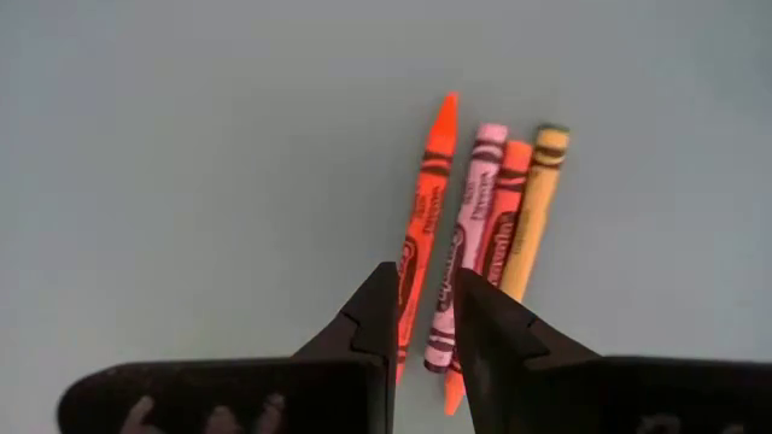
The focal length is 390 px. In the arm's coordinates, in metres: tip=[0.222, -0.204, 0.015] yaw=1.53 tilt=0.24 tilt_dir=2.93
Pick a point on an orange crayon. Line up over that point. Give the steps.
Orange crayon: at (415, 261)
Going straight down, the gripper lands at: (423, 275)
Error right in the image ≈ -0.003 m
Error up in the image ≈ 0.005 m
Image right, in the arm's axes = (cos(yaw), sin(yaw)) = (cos(1.53), sin(1.53)) = (0.041, 0.999)
Image up, in the arm's axes = (-sin(yaw), cos(yaw)) = (-0.999, 0.041)
Move = error right * image right + error up * image up = -0.003 * (0.041, 0.999) + 0.005 * (-0.999, 0.041) = (-0.005, -0.003) m
Target = tip + move = (0.222, -0.204) + (-0.005, -0.003) = (0.217, -0.207) m
Length of the move = sqrt((-0.005)^2 + (-0.003)^2) = 0.006 m
Lined up before moving (within 0.02 m)? 0.006 < 0.02, so yes
